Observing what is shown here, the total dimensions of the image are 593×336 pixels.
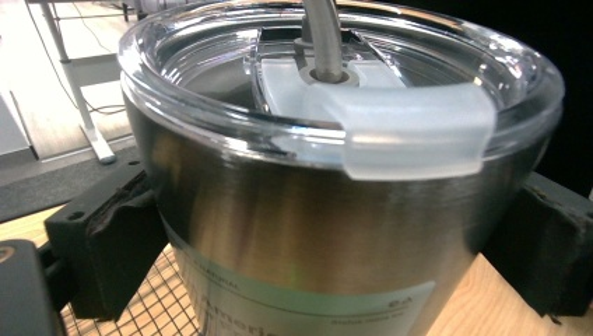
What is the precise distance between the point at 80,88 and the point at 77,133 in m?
0.240

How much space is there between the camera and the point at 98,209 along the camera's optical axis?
63mm

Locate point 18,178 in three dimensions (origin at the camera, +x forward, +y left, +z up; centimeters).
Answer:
(129.0, 119.0, -4.4)

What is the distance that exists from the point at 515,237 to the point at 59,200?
4.977ft

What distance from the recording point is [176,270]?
1.044 feet

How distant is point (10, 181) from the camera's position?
4.172 ft

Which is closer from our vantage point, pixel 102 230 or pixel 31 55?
pixel 102 230

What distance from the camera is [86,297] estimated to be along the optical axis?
0.066 m

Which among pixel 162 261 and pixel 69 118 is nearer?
pixel 162 261

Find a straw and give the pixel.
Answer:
[322,35]

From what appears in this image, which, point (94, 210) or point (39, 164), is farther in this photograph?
point (39, 164)

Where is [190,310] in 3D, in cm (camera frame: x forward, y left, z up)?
(28.7, 10.0, -13.4)

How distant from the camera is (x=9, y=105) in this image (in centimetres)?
133.0

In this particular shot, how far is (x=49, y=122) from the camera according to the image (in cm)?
165.7

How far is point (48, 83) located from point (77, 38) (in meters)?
0.350

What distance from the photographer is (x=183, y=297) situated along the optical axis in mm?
296

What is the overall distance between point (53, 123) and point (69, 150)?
1.036ft

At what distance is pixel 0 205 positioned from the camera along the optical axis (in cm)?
116.6
